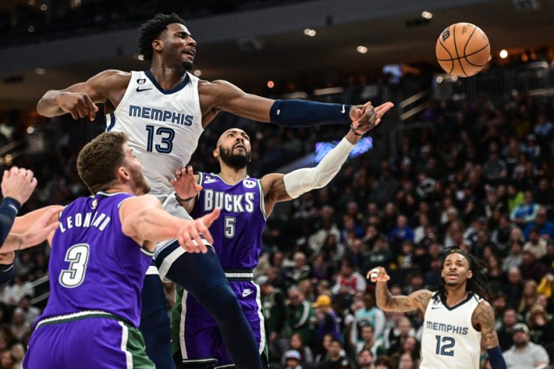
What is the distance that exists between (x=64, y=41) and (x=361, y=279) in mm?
15403

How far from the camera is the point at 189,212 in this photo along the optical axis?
21.7ft

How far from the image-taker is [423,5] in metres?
20.6

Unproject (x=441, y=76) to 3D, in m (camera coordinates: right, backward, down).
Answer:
(4.59, -22.97, -3.02)

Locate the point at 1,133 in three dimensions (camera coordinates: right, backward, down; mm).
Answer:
(-10321, -30922, -1907)

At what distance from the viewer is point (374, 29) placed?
74.3 feet

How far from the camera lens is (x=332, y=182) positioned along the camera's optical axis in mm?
21047

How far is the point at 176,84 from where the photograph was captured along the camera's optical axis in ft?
20.1

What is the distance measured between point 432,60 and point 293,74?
16.0 feet

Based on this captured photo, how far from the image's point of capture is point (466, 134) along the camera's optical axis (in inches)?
746

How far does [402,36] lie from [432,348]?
16.4 metres

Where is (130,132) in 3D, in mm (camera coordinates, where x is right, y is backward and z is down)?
(-1054, -5918, -370)

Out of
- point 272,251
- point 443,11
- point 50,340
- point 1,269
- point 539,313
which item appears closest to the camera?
point 50,340

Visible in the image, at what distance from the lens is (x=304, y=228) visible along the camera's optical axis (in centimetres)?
1805

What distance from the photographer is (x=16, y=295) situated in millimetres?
17953

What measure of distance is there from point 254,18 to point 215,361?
17.8 m

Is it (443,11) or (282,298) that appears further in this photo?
(443,11)

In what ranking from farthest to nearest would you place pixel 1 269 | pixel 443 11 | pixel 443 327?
pixel 443 11 > pixel 443 327 > pixel 1 269

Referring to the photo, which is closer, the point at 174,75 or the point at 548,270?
the point at 174,75

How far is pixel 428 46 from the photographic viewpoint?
2452 cm

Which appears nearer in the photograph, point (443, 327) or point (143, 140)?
point (143, 140)

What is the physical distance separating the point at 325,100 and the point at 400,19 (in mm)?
3312

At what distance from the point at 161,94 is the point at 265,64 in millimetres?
21369
